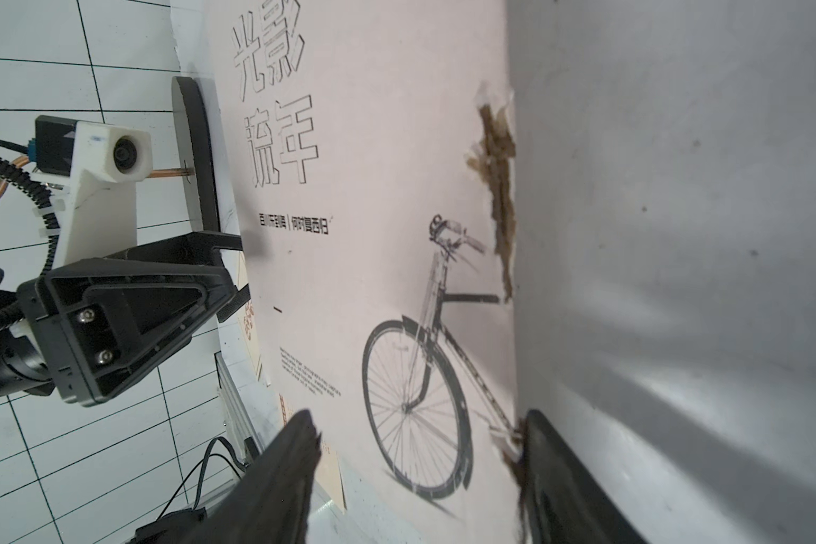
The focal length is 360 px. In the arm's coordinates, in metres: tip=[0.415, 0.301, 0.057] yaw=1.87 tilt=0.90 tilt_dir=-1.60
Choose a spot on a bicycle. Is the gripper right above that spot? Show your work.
Bicycle: at (420, 376)
Where the gripper would land: (449, 409)
Error right in the picture ≈ -0.013 m
Error up in the picture ≈ 0.003 m
Picture right, in the arm's axes = (cos(yaw), sin(yaw)) = (cos(1.87), sin(1.87)) = (-0.295, 0.956)
Picture up, in the arm's axes = (-sin(yaw), cos(yaw)) = (-0.956, -0.295)
Move = error right · picture right + error up · picture up = -0.013 · (-0.295, 0.956) + 0.003 · (-0.956, -0.295) = (0.001, -0.013) m
New position = tip + move = (0.415, 0.301) + (0.001, -0.013) = (0.416, 0.288) m
Length of the move = √(0.001² + (-0.013)²) = 0.013 m
Lined up (within 0.02 m)? 0.013 < 0.02, so yes
